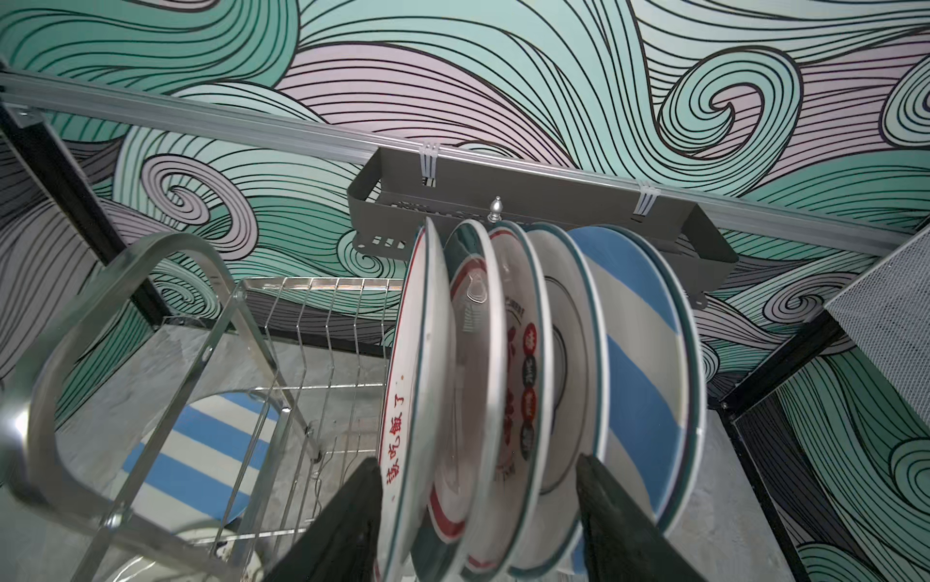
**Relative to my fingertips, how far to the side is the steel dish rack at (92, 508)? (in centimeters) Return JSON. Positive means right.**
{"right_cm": -19.1}

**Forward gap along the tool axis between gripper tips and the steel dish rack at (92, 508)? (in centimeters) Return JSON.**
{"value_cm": 3.9}

